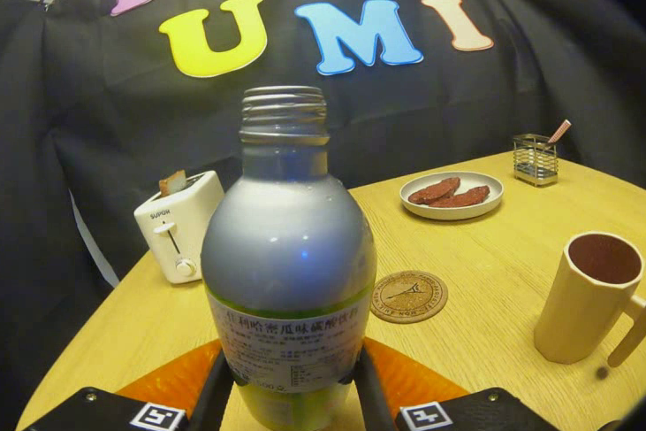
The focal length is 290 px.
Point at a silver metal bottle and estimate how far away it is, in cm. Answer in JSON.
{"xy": [289, 261], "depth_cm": 7.8}
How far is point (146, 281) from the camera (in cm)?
50.4
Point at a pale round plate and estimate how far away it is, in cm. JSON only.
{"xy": [474, 179], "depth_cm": 52.2}
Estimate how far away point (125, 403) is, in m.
0.065
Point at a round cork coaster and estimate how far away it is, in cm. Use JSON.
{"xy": [411, 292], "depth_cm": 30.3}
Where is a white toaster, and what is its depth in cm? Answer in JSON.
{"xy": [175, 214], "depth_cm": 39.0}
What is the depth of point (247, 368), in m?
0.099
